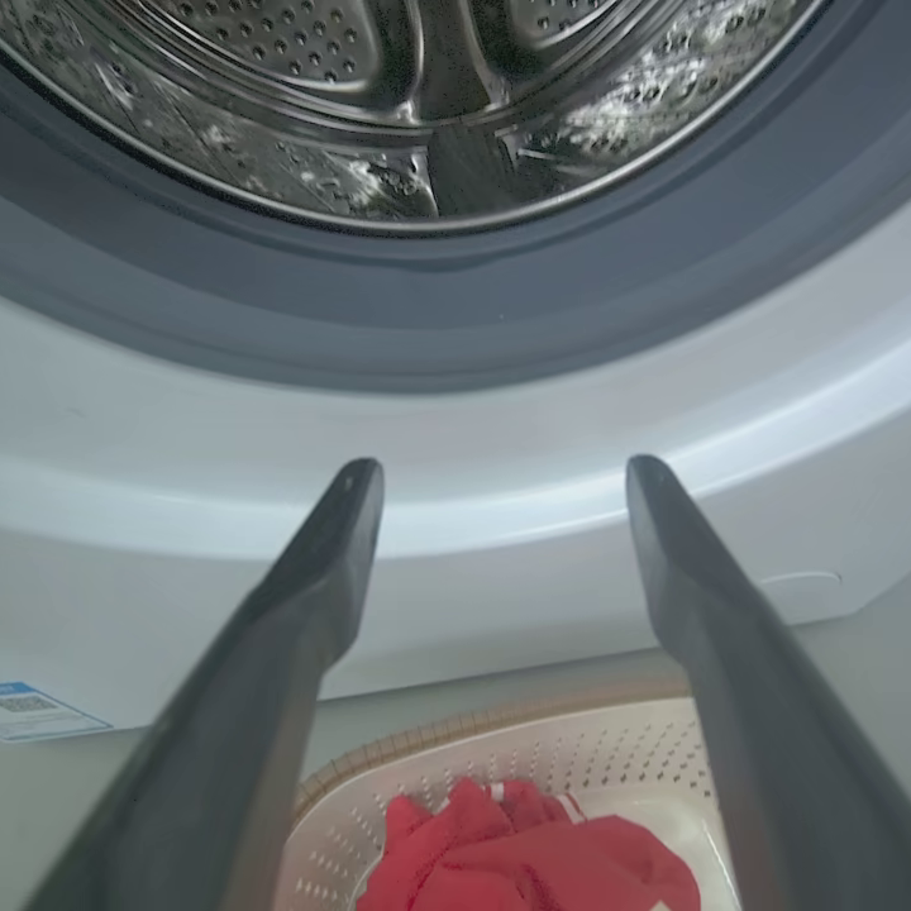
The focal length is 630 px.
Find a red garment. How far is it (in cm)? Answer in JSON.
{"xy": [494, 855], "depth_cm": 30.2}
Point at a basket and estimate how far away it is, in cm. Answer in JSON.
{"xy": [605, 748], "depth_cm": 36.7}
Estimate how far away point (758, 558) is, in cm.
34.4
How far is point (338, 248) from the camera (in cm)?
24.8
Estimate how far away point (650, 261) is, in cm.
21.4
